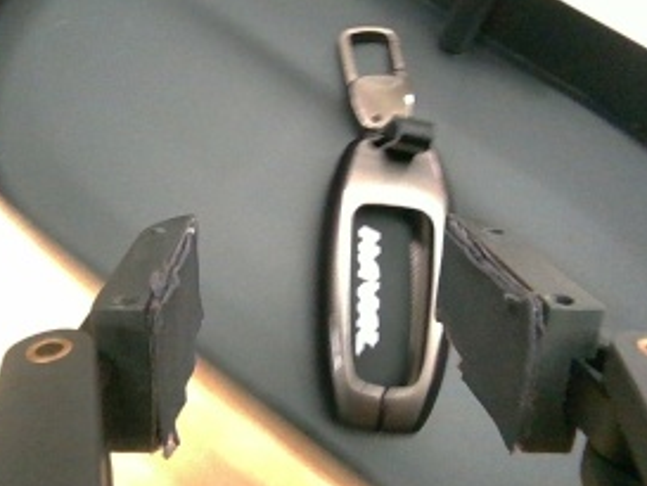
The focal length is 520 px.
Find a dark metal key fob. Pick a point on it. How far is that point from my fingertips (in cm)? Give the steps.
Where the fingertips would meet: pixel (317, 254), depth ≈ 11.2 cm
Dark metal key fob: pixel (389, 197), depth ≈ 15.8 cm
Forward = object depth - fingertip depth = 15.8 - 11.2 = 4.6 cm
Right of the fingertips ≈ 2.6 cm
Down from the fingertips ≈ -1.5 cm
Straight-line distance = √(forward² + right² + down²) = √(4.6² + 2.6² + (-1.5)²) = 5.5 cm
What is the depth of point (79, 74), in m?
0.187
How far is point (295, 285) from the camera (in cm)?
16.7
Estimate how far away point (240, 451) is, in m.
0.154
